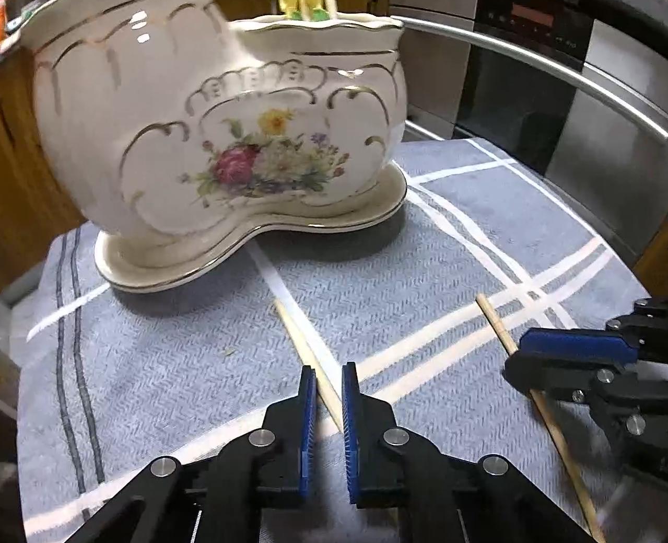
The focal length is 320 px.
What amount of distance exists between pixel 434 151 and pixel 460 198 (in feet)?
0.237

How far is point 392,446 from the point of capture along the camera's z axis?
0.242 ft

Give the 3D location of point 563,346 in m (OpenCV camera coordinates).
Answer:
(0.101, 0.031, 0.112)

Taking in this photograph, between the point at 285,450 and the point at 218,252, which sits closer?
the point at 285,450

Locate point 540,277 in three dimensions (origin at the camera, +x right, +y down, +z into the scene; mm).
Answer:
(130, 1, 172)

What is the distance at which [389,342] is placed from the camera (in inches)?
5.60

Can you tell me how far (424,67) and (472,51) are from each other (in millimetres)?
115

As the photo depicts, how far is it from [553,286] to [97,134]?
0.239 m

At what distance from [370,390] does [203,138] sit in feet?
0.389

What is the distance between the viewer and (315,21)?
0.304 ft

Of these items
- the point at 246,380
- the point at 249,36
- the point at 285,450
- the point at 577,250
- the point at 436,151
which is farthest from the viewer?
the point at 436,151

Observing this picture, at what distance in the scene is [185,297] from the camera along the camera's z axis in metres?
0.155

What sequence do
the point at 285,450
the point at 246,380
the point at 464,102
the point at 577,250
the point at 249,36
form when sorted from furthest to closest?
the point at 464,102
the point at 577,250
the point at 246,380
the point at 249,36
the point at 285,450

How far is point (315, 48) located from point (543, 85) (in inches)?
17.86

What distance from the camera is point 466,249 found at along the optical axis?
0.605ft

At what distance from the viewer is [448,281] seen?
16.8cm

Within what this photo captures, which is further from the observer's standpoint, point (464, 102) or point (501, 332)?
point (464, 102)

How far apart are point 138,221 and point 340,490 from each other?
0.130 meters

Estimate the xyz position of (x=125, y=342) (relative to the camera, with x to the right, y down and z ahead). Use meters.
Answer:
(-0.106, 0.034, 0.135)

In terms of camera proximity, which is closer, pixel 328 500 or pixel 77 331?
pixel 328 500

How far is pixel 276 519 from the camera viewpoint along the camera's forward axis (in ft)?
0.293

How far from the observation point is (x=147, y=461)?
98mm

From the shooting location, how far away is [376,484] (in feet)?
0.210
